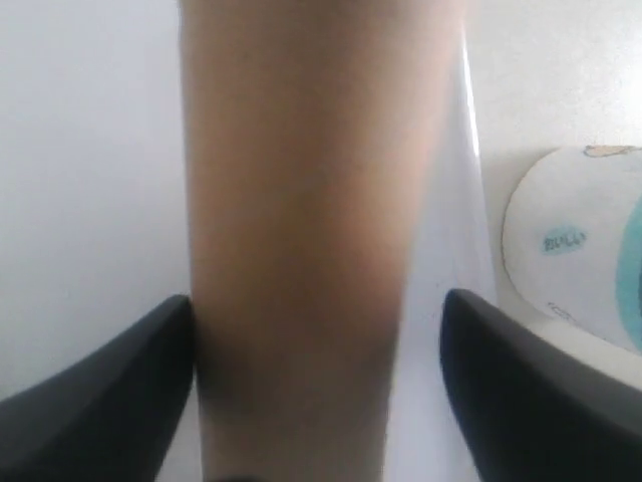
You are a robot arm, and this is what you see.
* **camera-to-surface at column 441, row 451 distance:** 21 cm
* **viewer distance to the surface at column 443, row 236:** 20 cm
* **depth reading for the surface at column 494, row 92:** 20 cm
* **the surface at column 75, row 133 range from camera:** 15 cm
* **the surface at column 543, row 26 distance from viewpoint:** 21 cm
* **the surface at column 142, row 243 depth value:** 16 cm
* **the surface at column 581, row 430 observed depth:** 7 cm
